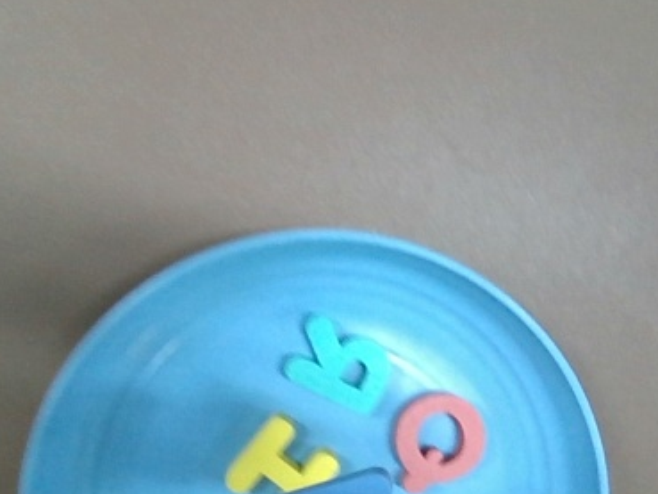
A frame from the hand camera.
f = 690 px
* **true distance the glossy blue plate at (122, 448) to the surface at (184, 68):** 13.3 cm.
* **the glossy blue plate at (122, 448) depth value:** 23.8 cm.
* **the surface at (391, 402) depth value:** 24.2 cm.
